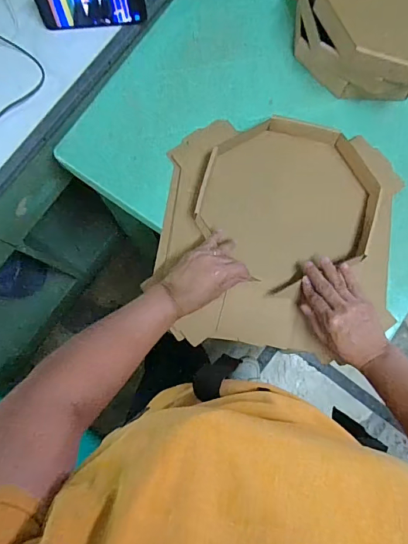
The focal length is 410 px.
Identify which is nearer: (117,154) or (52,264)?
(117,154)

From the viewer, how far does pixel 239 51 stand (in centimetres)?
69.8

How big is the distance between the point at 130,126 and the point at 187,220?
19.3cm

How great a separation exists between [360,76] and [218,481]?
0.60 metres

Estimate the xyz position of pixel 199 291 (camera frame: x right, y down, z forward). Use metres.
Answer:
(-0.006, 0.024, 0.512)

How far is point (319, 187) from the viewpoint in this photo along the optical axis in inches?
25.80

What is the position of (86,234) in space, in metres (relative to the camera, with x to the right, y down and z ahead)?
(-0.364, -0.116, 1.276)

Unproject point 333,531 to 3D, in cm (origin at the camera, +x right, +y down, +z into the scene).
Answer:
(6.6, 13.3, 20.4)

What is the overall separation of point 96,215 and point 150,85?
0.66 meters

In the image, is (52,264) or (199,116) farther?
(52,264)

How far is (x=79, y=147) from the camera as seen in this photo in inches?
26.27

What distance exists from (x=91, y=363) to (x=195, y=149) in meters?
0.41

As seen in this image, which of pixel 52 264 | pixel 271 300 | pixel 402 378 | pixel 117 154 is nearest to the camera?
pixel 402 378

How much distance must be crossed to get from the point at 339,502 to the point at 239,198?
1.703 ft

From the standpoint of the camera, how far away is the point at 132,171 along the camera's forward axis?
66.3cm

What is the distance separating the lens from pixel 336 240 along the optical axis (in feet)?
2.17

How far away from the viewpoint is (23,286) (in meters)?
1.20

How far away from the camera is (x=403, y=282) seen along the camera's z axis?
607 mm

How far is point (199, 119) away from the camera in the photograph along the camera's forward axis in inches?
26.60

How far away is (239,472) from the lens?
223 mm

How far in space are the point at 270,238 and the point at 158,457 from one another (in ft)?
1.69

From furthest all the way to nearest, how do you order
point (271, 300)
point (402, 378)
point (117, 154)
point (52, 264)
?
point (52, 264) → point (117, 154) → point (271, 300) → point (402, 378)
